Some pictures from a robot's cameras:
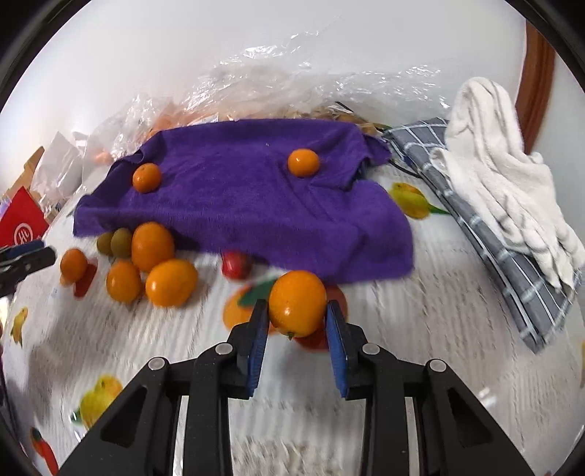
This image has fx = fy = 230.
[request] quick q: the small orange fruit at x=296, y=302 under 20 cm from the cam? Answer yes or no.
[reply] Yes
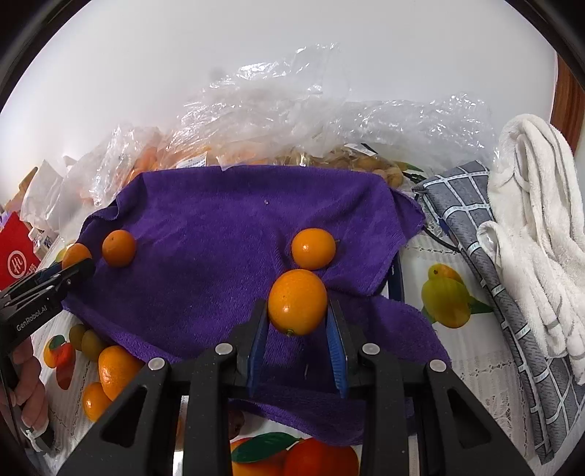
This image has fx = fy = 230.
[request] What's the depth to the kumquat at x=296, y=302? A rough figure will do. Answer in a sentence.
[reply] Measured from the camera, the kumquat at x=296, y=302 is 10 cm away.
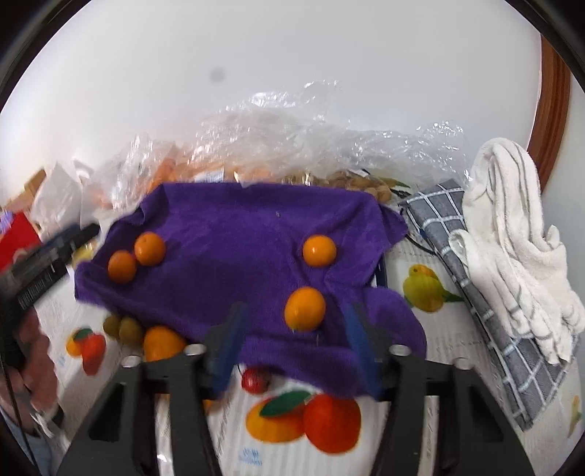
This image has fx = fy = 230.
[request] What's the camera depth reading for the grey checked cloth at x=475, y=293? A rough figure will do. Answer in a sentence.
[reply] The photo places the grey checked cloth at x=475, y=293 at a depth of 17 cm.
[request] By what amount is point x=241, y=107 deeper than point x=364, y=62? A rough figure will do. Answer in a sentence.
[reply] The depth gap between point x=364, y=62 and the farther point x=241, y=107 is 6 cm.
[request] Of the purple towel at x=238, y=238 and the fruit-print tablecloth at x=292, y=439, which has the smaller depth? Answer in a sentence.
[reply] Out of the purple towel at x=238, y=238 and the fruit-print tablecloth at x=292, y=439, closest to the camera is the fruit-print tablecloth.
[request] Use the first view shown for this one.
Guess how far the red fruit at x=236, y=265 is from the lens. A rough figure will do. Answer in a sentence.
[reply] From the lens, the red fruit at x=236, y=265 is about 15 cm away.
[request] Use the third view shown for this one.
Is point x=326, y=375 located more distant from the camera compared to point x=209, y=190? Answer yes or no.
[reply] No
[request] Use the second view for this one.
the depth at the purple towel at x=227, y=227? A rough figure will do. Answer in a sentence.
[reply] The photo places the purple towel at x=227, y=227 at a depth of 21 cm.
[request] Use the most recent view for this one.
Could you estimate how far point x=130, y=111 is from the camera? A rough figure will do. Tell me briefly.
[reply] Measured from the camera, point x=130, y=111 is 31 cm away.
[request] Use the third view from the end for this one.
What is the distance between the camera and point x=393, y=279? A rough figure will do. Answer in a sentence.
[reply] From where the picture was taken, point x=393, y=279 is about 15 cm away.
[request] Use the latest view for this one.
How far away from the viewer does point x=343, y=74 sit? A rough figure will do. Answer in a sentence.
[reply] Seen from the camera, point x=343, y=74 lies at a depth of 26 cm.
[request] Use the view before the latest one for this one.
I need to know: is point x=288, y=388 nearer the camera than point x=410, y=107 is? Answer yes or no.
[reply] Yes
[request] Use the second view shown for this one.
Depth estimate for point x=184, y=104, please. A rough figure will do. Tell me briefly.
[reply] In camera coordinates, point x=184, y=104 has a depth of 28 cm.
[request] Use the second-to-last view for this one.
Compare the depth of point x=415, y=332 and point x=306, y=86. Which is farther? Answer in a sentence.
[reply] Between point x=306, y=86 and point x=415, y=332, the one that lies farther from the camera is point x=306, y=86.
